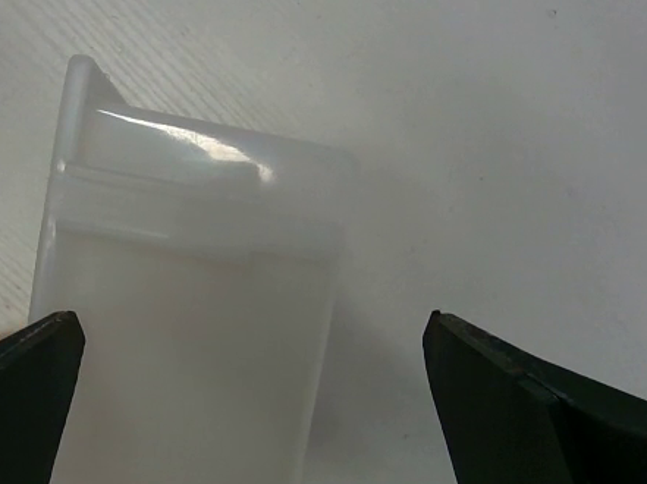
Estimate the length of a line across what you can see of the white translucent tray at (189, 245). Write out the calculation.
Actual span ≈ 13.4 cm
Edges: (31, 313), (321, 358)
Span in the image = √((321 − 31)² + (358 − 313)²) = 293 px
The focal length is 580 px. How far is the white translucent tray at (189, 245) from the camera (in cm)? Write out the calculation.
Distance from the camera = focal length × actual span ÷ span in the image = 580 × 13.4 ÷ 293 = 26.5 cm
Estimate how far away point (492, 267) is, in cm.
27.5
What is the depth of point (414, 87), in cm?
26.5
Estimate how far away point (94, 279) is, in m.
0.26
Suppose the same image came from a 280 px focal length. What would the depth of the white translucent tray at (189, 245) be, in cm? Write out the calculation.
Distance from the camera = focal length × actual span ÷ span in the image = 280 × 13.4 ÷ 293 = 12.8 cm
